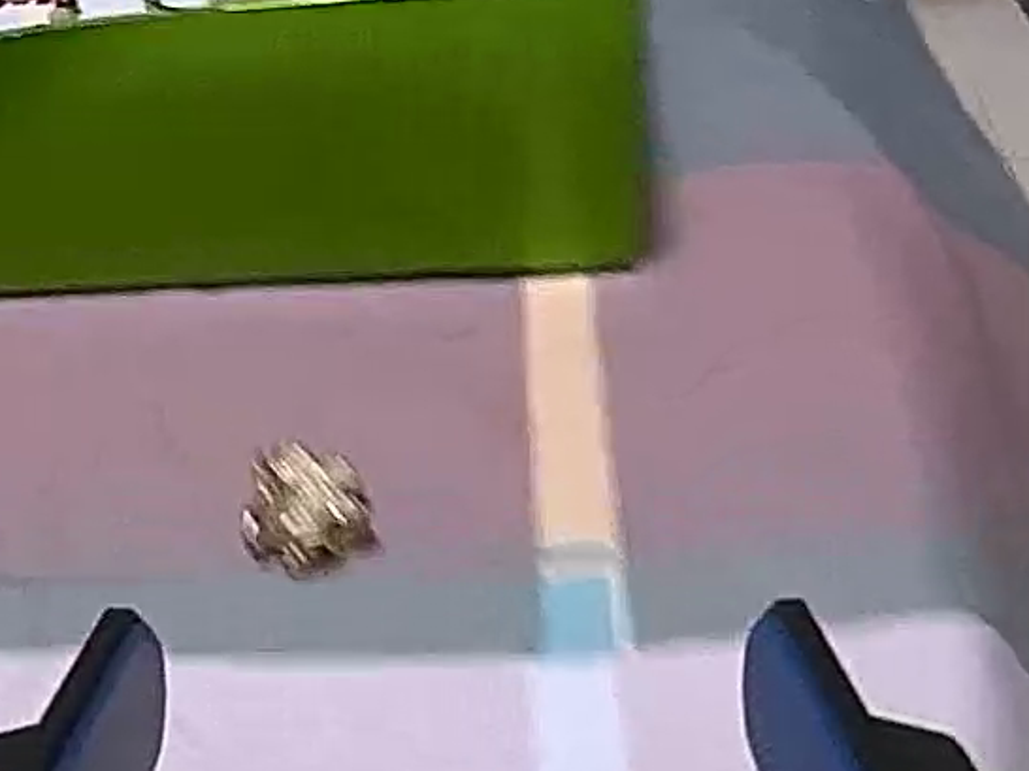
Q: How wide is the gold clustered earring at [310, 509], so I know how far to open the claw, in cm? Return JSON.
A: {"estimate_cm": 2.5}
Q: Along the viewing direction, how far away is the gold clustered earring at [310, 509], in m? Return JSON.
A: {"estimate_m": 0.210}
